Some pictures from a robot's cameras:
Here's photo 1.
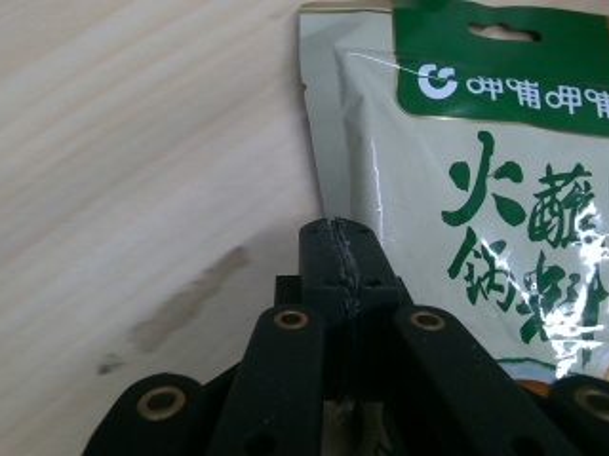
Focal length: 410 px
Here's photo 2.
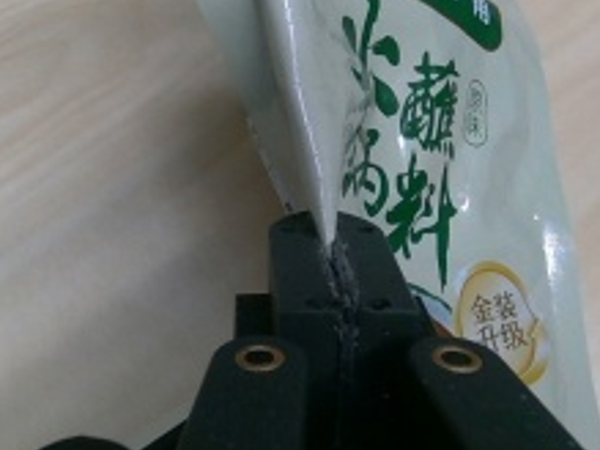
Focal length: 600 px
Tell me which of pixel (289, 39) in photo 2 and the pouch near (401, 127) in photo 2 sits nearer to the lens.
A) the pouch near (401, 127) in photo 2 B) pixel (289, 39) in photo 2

B

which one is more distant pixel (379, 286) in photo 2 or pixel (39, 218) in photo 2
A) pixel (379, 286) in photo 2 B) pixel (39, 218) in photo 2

B

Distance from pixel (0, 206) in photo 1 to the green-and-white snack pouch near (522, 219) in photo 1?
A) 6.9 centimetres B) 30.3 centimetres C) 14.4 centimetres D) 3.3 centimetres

C

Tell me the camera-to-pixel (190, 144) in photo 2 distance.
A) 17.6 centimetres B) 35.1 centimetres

A

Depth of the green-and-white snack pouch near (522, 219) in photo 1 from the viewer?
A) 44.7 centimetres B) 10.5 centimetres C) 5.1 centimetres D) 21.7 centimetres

B

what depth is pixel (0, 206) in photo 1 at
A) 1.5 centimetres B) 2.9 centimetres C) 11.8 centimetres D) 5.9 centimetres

C

